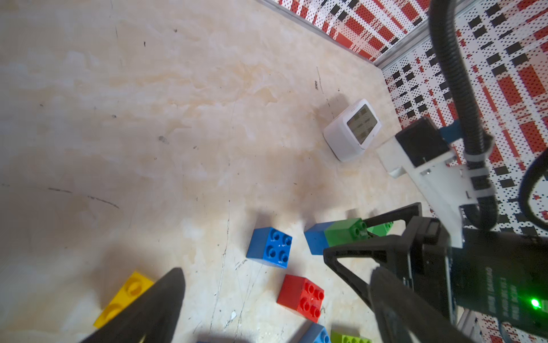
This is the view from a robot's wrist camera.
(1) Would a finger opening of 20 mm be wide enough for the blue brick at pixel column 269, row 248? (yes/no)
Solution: No
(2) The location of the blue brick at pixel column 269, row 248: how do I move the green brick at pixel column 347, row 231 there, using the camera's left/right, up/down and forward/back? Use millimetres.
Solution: Left: 89 mm / down: 8 mm / back: 25 mm
